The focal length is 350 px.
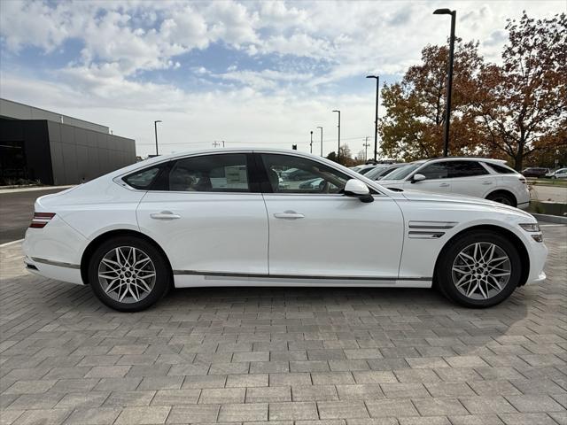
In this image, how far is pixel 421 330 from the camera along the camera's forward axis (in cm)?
315

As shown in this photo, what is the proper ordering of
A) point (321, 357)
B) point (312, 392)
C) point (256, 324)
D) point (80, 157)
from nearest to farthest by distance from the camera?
point (312, 392), point (321, 357), point (256, 324), point (80, 157)

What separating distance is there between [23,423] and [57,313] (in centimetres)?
177

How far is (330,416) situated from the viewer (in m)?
2.11

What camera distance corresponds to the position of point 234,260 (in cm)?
352

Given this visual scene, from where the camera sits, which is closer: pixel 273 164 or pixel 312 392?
pixel 312 392

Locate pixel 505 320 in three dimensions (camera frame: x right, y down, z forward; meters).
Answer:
(2.12, 1.03, 3.36)

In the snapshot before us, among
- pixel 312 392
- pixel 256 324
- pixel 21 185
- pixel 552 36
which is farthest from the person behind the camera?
pixel 21 185

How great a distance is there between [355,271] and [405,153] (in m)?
16.4

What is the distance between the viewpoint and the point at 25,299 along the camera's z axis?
4.04 metres

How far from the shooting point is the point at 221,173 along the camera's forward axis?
144 inches

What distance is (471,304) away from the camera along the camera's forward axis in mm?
3551

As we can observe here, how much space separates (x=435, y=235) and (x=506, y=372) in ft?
4.35

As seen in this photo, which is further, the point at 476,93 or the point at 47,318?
the point at 476,93

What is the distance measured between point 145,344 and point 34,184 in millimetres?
33805

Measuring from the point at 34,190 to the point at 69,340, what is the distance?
28446mm

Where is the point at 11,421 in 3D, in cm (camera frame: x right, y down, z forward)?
(-162, 124, 209)

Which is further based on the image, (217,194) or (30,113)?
(30,113)

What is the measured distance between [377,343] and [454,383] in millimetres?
655

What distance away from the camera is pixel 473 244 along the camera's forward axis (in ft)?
11.5

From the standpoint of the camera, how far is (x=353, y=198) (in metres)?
3.50

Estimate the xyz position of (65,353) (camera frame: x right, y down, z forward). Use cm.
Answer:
(-176, 114, 284)

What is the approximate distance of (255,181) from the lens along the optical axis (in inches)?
142
